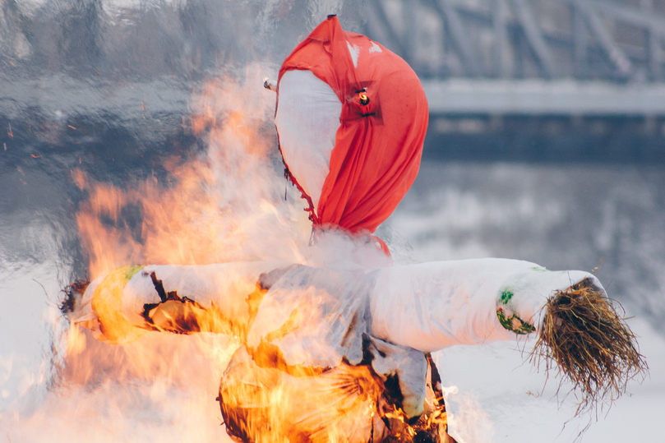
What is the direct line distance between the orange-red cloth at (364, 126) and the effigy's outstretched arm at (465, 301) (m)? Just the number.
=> 0.47
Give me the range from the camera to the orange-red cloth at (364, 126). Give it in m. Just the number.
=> 1.74
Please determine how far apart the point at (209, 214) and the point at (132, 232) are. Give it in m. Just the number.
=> 0.28
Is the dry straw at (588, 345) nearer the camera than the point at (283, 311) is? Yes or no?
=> yes
